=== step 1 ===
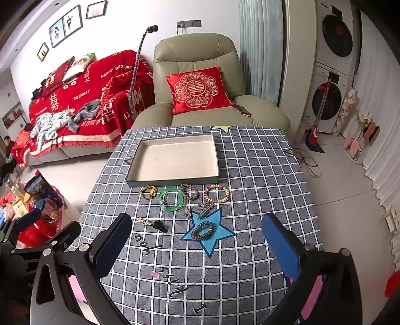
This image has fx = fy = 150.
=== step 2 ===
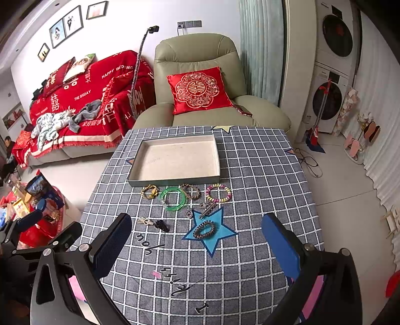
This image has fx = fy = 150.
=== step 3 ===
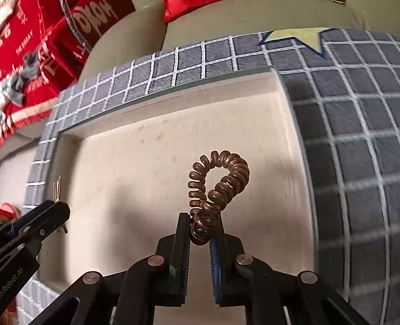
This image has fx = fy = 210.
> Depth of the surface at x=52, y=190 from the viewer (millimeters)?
232 mm
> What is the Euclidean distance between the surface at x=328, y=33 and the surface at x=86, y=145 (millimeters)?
361 mm
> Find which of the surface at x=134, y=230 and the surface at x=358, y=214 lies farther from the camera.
the surface at x=134, y=230
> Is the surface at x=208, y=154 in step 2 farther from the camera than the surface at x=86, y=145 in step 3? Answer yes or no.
yes
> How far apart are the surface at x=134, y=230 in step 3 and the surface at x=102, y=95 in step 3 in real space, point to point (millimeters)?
233 mm
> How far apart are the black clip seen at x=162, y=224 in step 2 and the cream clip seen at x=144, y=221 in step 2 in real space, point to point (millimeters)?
61 mm
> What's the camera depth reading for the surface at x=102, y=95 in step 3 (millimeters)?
307 mm
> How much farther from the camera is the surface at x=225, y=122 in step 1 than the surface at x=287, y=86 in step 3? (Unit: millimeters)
648 mm
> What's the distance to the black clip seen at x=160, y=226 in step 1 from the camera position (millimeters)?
367 mm
